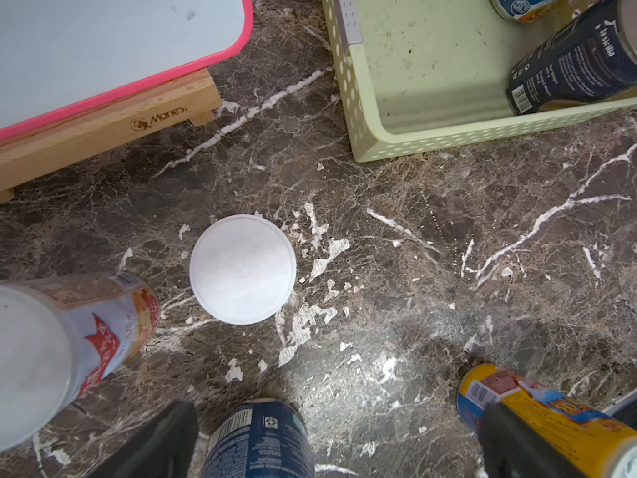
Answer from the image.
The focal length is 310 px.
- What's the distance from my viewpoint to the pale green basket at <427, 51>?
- About 30.7 cm
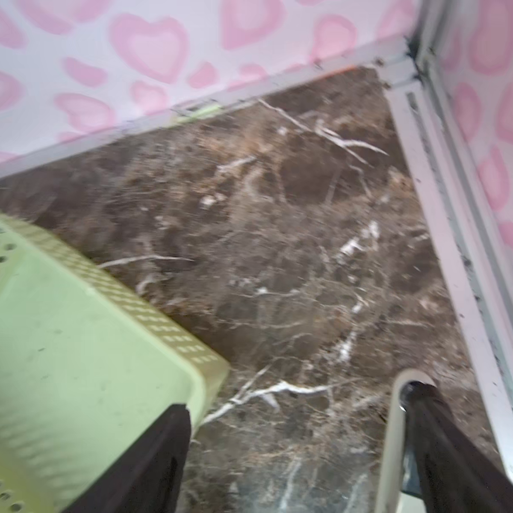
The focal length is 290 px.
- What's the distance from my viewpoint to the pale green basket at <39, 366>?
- About 30.0 cm
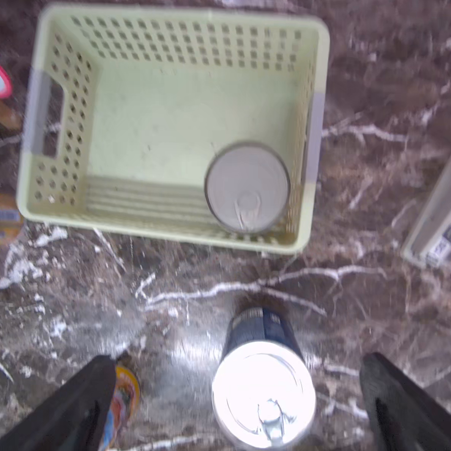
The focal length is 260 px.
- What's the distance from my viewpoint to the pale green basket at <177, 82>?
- About 33.8 cm
